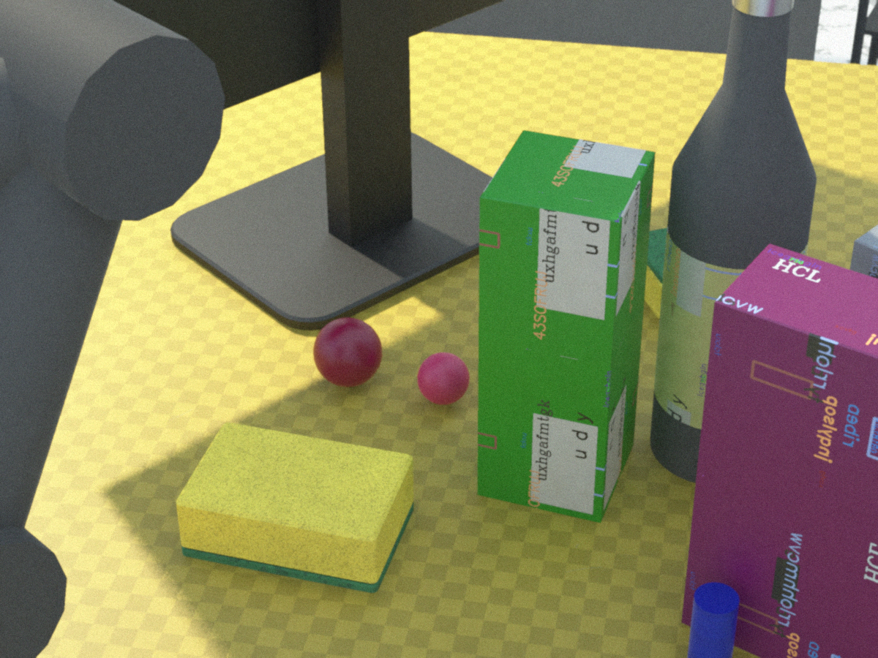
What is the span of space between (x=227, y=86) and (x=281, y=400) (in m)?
0.199

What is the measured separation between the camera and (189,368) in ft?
3.620

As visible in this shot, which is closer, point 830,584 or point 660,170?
point 830,584

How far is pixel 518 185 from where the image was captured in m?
0.894

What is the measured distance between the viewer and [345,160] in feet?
3.800

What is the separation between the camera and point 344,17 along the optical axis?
109.8 centimetres

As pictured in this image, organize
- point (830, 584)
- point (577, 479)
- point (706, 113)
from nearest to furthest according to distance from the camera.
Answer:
point (830, 584)
point (706, 113)
point (577, 479)

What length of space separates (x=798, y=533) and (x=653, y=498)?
0.167 m

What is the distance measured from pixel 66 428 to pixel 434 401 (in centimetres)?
22.3

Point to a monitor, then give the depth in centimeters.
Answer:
[366, 150], 116.5 centimeters

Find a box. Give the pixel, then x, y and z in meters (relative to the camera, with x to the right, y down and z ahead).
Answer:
[561,321], at (0.064, -0.004, 0.912)

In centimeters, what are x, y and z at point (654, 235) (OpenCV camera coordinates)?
(14.3, -6.2, 116.1)

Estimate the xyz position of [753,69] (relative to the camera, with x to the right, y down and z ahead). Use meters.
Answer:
(0.157, -0.130, 0.877)

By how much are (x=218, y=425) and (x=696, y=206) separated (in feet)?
1.073

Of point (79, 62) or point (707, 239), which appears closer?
point (79, 62)

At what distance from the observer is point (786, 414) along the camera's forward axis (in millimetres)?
808

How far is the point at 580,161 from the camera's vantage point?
0.913 meters

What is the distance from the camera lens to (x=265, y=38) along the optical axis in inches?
43.22

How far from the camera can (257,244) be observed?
120.1cm
